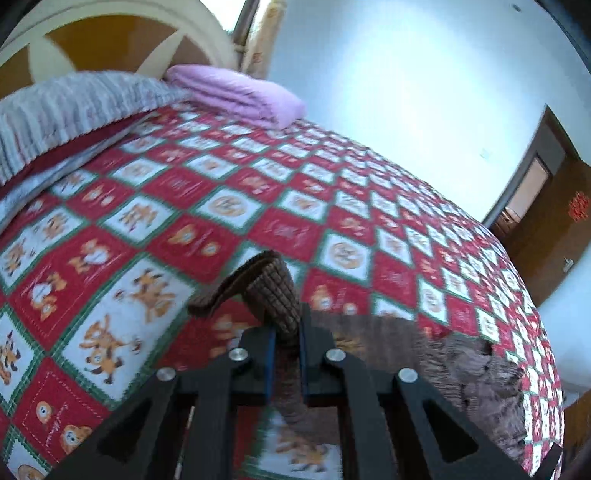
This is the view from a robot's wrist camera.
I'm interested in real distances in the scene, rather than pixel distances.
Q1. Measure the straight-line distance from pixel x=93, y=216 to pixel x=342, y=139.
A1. 1.083 m

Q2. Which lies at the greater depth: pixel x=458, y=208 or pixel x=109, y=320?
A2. pixel x=458, y=208

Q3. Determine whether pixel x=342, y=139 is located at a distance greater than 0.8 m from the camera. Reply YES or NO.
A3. YES

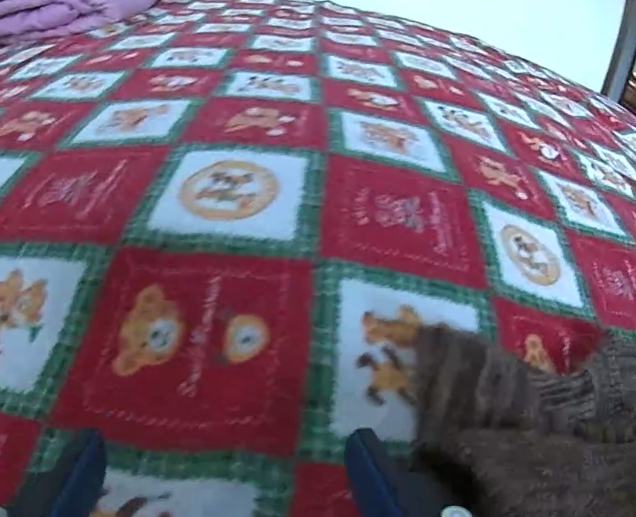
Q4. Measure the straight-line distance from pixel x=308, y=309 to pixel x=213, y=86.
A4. 0.272 m

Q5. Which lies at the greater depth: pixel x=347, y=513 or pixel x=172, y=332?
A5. pixel x=172, y=332

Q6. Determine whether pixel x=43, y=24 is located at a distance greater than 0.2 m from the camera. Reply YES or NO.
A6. YES

